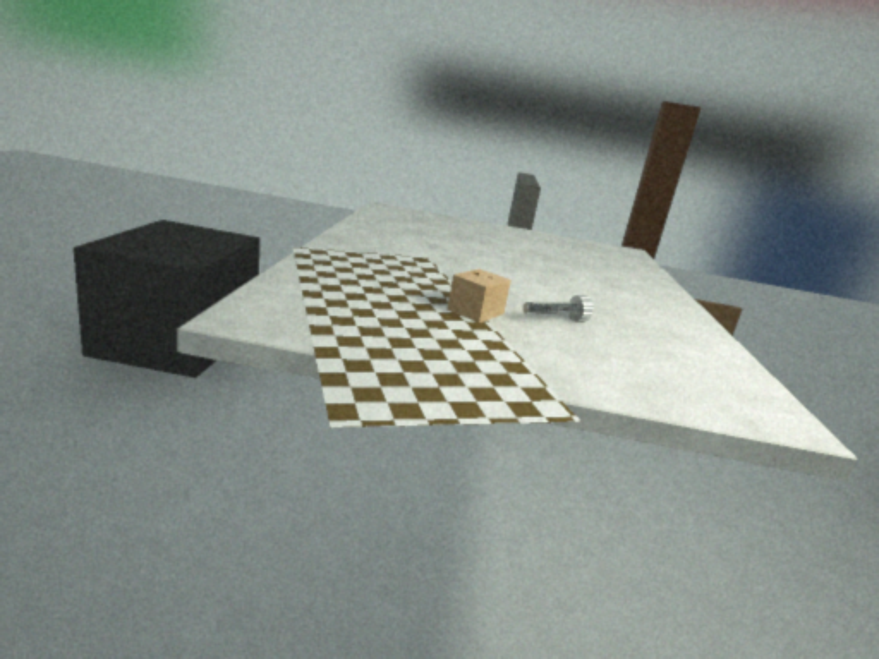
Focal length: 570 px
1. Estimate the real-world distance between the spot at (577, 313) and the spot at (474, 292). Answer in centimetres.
16
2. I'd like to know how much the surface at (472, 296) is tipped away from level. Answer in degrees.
90
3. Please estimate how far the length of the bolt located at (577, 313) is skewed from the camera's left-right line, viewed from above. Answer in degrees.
22
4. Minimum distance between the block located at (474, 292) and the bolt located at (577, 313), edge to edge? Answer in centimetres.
2
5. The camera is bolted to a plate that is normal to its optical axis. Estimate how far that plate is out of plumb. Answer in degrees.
22
